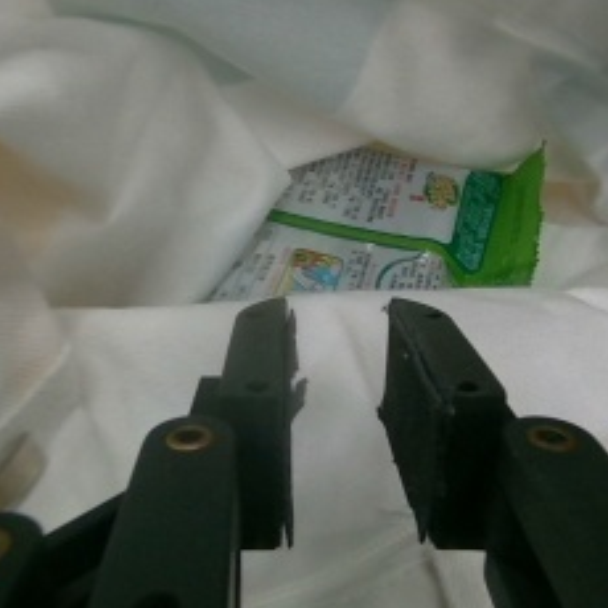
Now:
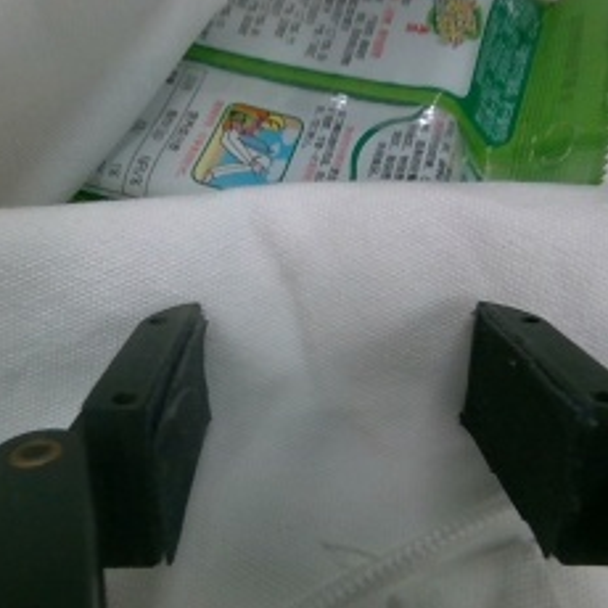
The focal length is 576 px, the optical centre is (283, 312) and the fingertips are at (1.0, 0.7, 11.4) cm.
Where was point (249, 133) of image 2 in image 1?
[308, 268]
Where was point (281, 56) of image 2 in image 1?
[328, 216]
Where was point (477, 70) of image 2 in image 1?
[457, 223]
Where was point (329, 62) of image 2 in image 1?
[359, 220]
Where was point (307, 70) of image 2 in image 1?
[345, 225]
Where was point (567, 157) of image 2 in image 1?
[511, 277]
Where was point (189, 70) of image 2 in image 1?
[268, 226]
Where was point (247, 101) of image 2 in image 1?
[306, 247]
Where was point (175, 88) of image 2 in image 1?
[259, 239]
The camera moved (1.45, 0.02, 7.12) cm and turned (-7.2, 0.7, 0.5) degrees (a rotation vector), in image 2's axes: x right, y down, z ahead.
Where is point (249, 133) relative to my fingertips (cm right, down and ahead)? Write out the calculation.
Same point in image 1: (308, 268)
Lens distortion: small
With the camera's turn undone = (308, 268) rotated by (7.2, -0.7, -0.5) degrees = (301, 194)
Parallax in y = 194 - 133 = 61 px
Pixels from centre = 194 - 312 = -118 px
Depth = (focal length * move down - pixels from centre * move ahead) / parallax = (576 * 0.02 - (-118) * 7.12) / 61 = (11.52 - (-840.16)) / 61 = 851.68 / 61 = 14.0 cm
Right of the camera = (x - centre x) * depth / focal length = (249 - 283) * 14.0 / 576 = -0.8 cm
Down from the camera = (y - centre y) * depth / focal length = (133 - 312) * 14.0 / 576 = -4.4 cm
Offset = (right, down, depth) - fingertips = (-0.8, -4.4, 14.0) - (1.0, 0.7, 11.4) = (-1.8, -5.1, 2.6) cm
Between the fingers? no
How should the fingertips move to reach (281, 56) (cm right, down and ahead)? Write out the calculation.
Same point in image 1: (328, 216)
Lens distortion: small
With the camera's turn undone = (328, 216) rotated by (7.2, -0.7, -0.5) degrees = (321, 139)
Parallax in y = 139 - 56 = 83 px
Pixels from centre = 139 - 312 = -173 px
Depth = (focal length * move down - pixels from centre * move ahead) / parallax = (576 * 0.02 - (-173) * 7.12) / 83 = (11.52 - (-1231.76)) / 83 = 1243.28 / 83 = 15.0 cm
Right of the camera = (x - centre x) * depth / focal length = (281 - 283) * 15.0 / 576 = -0.1 cm
Down from the camera = (y - centre y) * depth / focal length = (56 - 312) * 15.0 / 576 = -6.7 cm
Offset = (right, down, depth) - fingertips = (-0.1, -6.7, 15.0) - (1.0, 0.7, 11.4) = (-1.1, -7.4, 3.6) cm
Between the fingers? no
